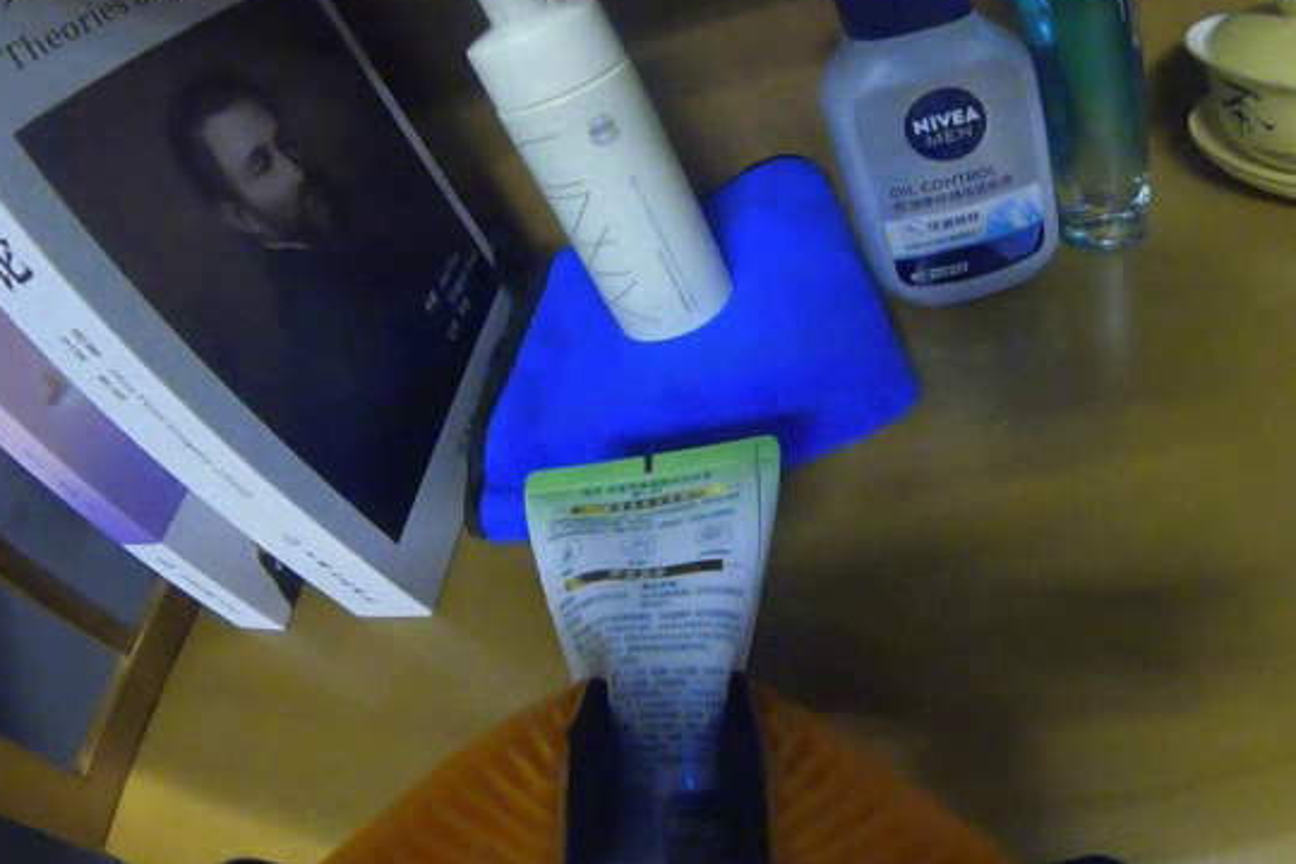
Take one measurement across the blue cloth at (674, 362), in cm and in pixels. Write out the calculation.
True size ≈ 13.3 cm
Edge pixels: (483, 449), (868, 275)
Apparent size = √((868 - 483)² + (449 - 275)²) = 422 px
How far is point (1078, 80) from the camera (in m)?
0.189
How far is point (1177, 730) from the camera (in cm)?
12.3
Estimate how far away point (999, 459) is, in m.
0.195
